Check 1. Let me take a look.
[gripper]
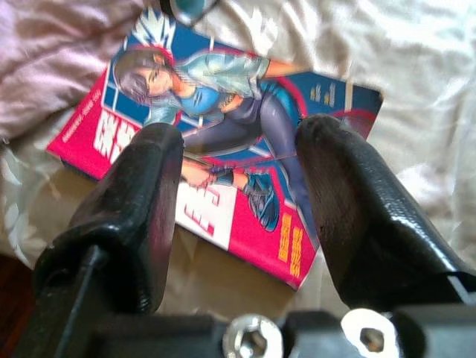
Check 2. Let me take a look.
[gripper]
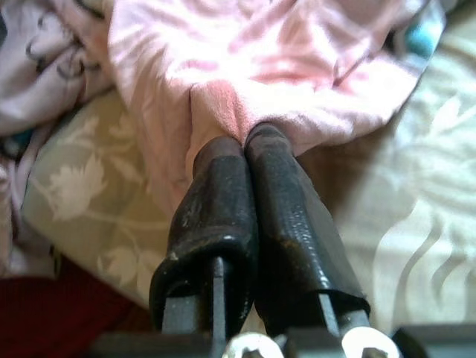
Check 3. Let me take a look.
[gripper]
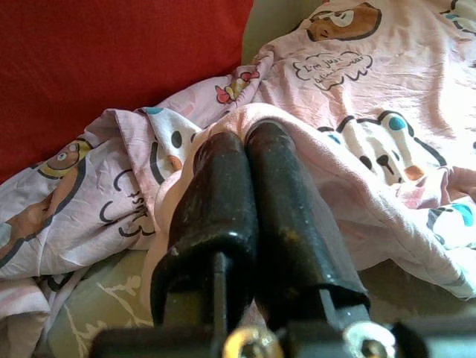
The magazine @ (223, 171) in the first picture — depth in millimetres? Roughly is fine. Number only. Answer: 213
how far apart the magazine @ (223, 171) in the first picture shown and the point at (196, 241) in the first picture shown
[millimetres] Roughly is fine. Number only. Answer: 53
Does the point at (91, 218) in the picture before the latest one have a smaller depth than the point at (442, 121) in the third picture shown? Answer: yes
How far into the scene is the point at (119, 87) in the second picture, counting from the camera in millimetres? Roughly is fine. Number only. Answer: 205
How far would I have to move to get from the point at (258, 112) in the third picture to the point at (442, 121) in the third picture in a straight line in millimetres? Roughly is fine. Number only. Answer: 519
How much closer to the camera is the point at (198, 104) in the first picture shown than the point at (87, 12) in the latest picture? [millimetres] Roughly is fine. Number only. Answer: 112
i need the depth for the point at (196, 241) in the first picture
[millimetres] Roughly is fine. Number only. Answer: 211
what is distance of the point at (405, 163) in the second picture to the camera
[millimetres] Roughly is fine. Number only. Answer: 188
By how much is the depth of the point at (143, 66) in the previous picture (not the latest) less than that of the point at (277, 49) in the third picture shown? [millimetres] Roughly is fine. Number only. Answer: 491
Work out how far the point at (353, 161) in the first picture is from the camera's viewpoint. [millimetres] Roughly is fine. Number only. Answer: 66
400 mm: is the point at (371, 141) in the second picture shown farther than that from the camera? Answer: no
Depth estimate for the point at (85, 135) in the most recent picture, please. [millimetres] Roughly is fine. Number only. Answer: 440
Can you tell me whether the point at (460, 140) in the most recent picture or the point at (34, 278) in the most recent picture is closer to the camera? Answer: point at (34, 278) in the most recent picture
